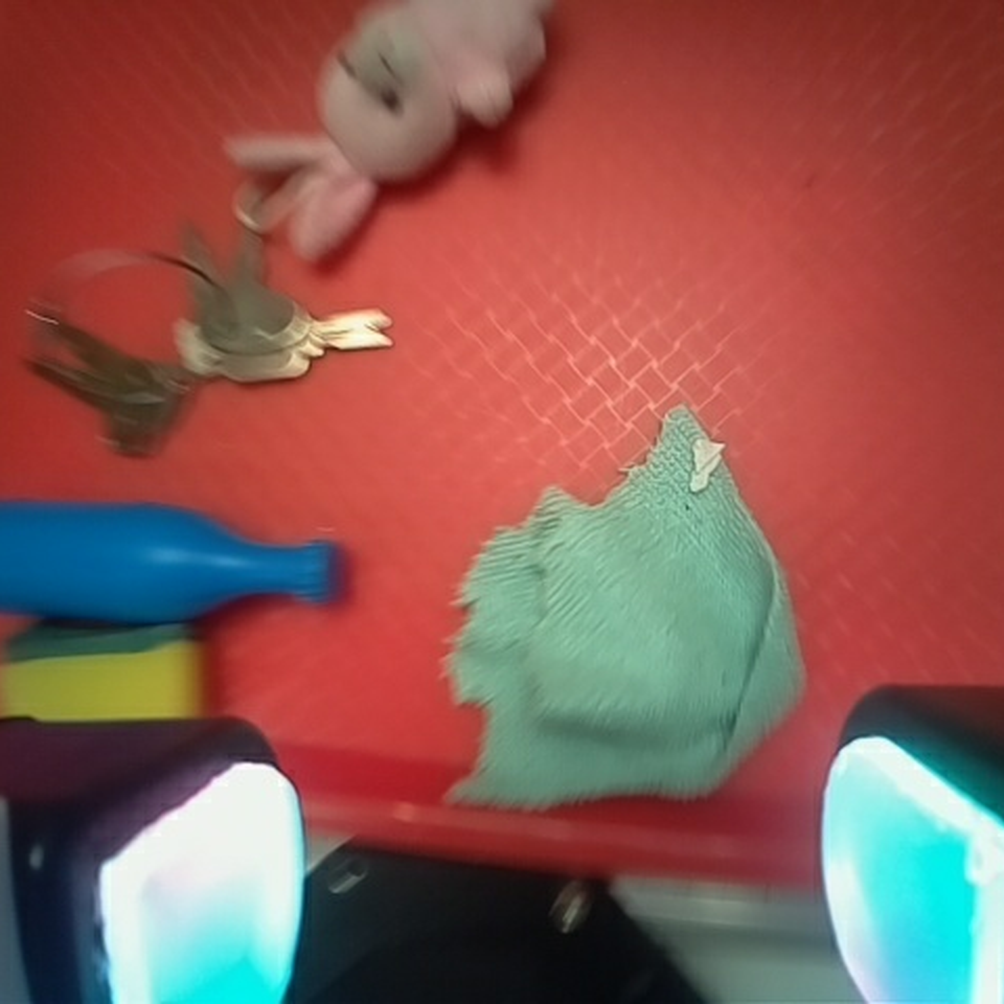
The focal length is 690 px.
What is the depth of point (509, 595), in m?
0.19
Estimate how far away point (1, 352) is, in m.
0.21
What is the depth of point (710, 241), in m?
0.20
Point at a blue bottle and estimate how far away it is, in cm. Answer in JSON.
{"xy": [40, 559], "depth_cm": 18.4}
